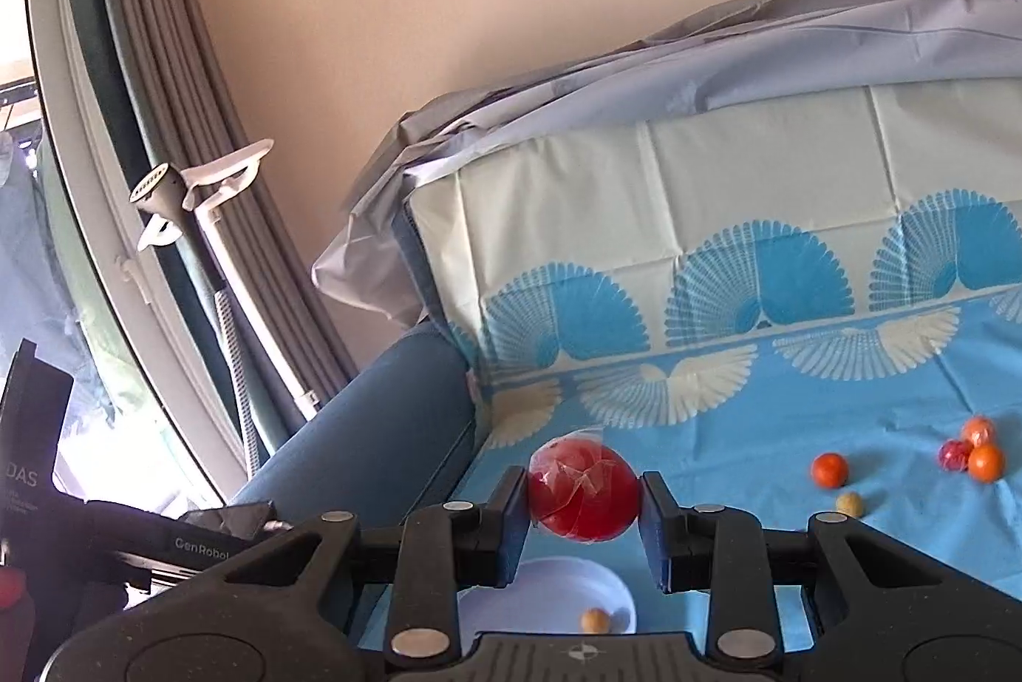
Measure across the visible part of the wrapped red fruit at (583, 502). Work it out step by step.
Physical size ≈ 2.5 cm
Endpoints: (583, 437), (583, 542)
Size in the image = 542 - 437 = 105 px
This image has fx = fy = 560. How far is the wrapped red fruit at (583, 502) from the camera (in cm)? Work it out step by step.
Depth = focal length * physical size / size in the image = 560 * 2.5 / 105 = 13.3 cm
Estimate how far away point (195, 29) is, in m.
0.88
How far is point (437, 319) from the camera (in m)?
0.88
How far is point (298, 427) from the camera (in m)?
1.07
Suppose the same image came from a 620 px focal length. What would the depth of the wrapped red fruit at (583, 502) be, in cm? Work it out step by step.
Depth = focal length * physical size / size in the image = 620 * 2.5 / 105 = 14.8 cm
